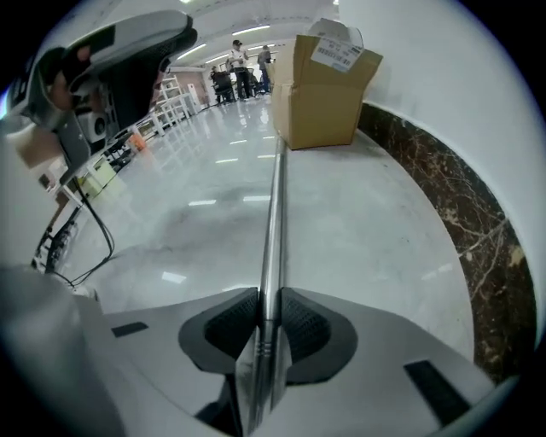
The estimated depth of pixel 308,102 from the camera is 19.5 cm.
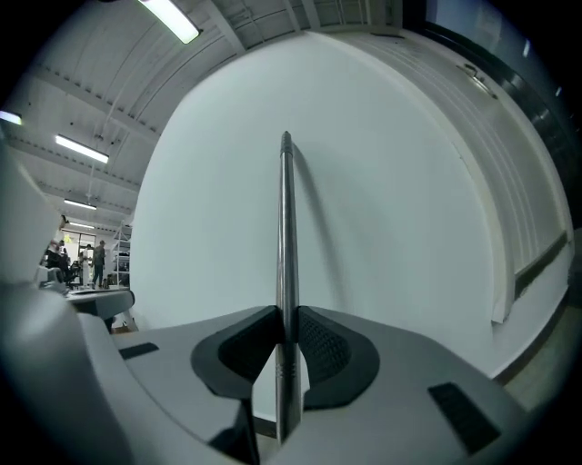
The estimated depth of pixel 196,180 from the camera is 35.3 cm.
